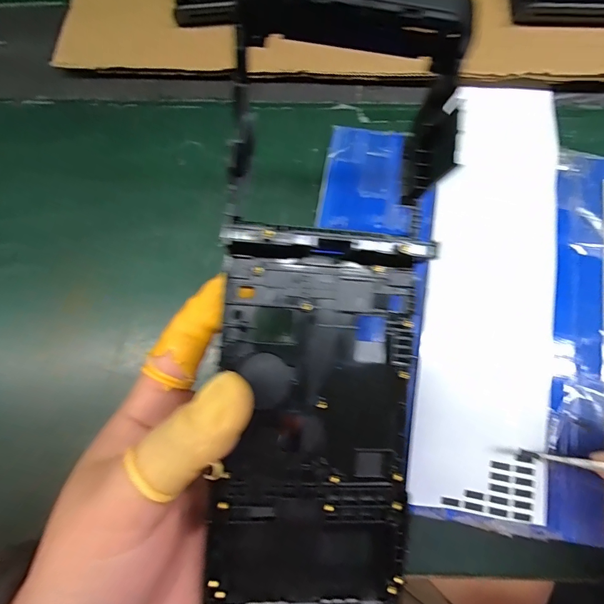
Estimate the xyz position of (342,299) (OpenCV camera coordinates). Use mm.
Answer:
(16, -1, 143)

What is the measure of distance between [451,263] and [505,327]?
0.04m

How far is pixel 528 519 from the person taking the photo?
17.7cm

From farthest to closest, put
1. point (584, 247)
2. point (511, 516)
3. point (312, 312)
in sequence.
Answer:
point (584, 247)
point (511, 516)
point (312, 312)

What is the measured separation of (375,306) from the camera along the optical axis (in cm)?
14.5

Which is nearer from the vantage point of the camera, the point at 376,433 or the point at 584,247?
the point at 376,433

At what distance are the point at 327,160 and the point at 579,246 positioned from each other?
149 mm

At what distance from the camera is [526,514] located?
0.18m

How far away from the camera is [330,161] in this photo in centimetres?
21.8

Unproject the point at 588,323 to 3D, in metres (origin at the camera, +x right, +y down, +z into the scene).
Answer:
(0.153, 0.011, 0.200)

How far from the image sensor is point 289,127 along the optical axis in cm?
22.8

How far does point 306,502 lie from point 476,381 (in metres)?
0.11

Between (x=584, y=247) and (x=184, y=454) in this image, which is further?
(x=584, y=247)

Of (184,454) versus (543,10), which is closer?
(184,454)

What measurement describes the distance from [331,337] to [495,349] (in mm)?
105

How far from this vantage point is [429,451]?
18.5 centimetres

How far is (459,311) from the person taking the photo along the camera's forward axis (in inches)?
7.83

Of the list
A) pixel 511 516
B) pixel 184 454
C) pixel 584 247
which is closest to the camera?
pixel 184 454

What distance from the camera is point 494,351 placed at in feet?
0.64

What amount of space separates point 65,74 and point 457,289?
10.89 inches

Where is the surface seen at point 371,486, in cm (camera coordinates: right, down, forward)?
(2.6, 7.0, 14.3)

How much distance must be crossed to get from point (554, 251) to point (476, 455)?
0.12 metres

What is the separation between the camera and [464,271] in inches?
7.99
